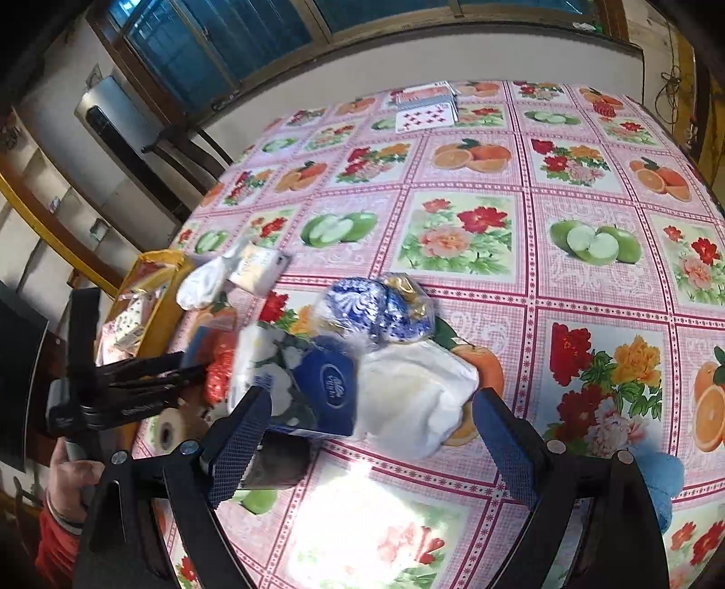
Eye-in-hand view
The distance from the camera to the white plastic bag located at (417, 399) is fifteen centimetres.
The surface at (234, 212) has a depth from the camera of forty centimetres.
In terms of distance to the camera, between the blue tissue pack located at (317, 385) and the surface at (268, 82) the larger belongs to the surface at (268, 82).
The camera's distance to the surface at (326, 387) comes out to sixteen centimetres.
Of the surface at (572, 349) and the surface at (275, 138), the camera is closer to the surface at (572, 349).
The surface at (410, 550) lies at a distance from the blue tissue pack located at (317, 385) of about twelve centimetres.
